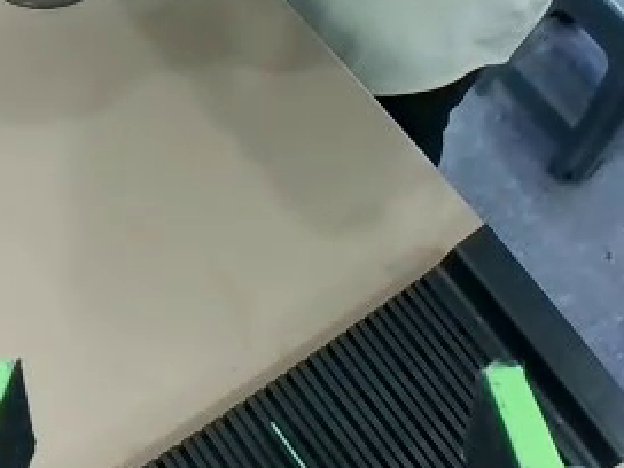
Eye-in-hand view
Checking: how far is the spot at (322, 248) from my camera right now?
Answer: Approx. 565 millimetres.
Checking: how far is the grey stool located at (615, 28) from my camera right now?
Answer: Approx. 1331 millimetres.
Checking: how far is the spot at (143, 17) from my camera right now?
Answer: Approx. 621 millimetres.
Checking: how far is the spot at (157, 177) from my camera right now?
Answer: Approx. 572 millimetres.
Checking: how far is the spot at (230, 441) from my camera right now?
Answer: Approx. 493 millimetres.
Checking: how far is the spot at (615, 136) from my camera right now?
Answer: Approx. 1482 millimetres.
